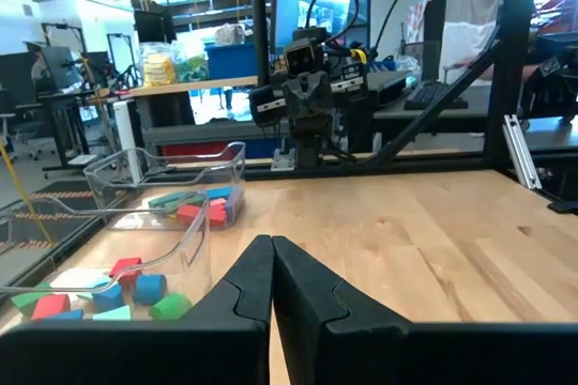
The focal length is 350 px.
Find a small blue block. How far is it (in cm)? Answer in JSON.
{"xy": [152, 283], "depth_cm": 30.0}
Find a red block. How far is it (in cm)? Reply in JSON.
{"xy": [127, 278], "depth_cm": 29.4}
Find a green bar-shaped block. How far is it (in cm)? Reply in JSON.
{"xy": [24, 306], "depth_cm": 35.4}
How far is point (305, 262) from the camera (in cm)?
8.4
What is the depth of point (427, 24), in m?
4.668
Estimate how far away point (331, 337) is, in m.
0.057
